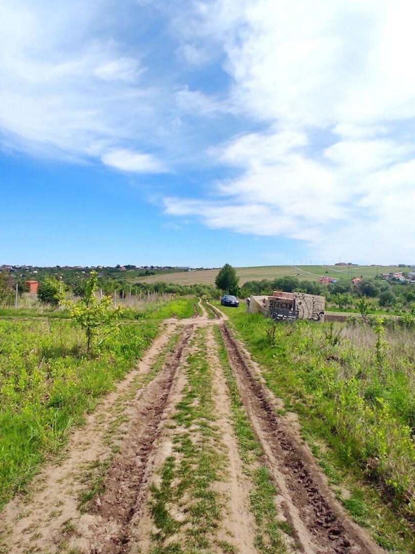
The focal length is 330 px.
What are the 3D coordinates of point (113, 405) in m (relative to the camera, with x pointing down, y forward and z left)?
(2.84, 7.42, 2.05)

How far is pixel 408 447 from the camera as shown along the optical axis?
520cm

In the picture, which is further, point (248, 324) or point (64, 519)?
point (248, 324)

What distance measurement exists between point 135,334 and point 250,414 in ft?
25.5

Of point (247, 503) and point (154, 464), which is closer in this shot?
point (247, 503)

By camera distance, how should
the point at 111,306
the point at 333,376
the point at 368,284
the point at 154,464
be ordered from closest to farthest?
the point at 154,464 < the point at 333,376 < the point at 111,306 < the point at 368,284

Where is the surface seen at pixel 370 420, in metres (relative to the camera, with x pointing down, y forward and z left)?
(2.71, 6.25, -3.06)

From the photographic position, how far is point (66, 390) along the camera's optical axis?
720 centimetres

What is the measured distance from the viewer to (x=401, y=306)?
1649 inches

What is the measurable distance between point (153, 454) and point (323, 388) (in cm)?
471

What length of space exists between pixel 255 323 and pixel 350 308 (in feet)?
104

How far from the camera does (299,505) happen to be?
437cm

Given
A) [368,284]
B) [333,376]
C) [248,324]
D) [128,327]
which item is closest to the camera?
[333,376]

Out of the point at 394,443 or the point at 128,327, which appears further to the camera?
the point at 128,327

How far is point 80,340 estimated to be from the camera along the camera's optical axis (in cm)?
1156

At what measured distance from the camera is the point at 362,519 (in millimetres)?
4086

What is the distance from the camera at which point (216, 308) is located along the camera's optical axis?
41035 mm

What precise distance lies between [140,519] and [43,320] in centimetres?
1626

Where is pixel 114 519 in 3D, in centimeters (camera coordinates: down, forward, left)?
(282, 398, 107)

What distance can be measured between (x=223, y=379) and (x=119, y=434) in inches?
156

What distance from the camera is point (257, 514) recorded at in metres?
4.04

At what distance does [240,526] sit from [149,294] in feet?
134

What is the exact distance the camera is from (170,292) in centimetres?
6161
